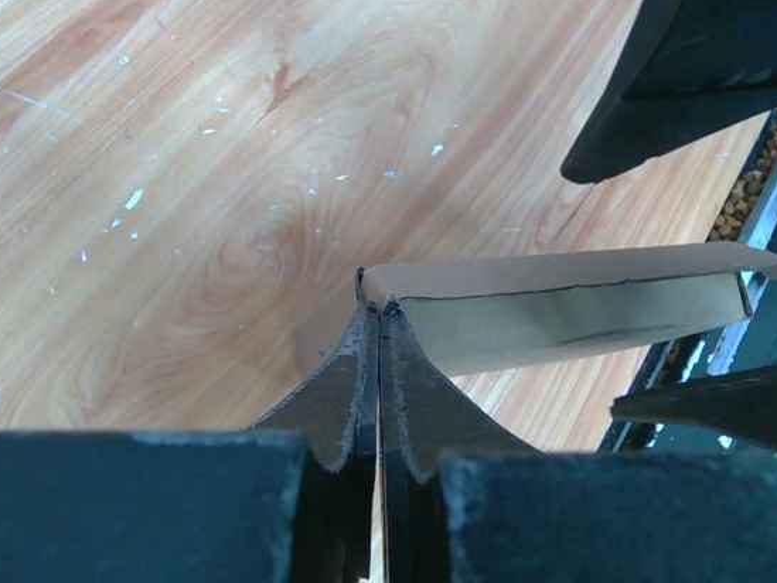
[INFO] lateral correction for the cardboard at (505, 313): Right: 3.3 cm
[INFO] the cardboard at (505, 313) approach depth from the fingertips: 0.9 cm
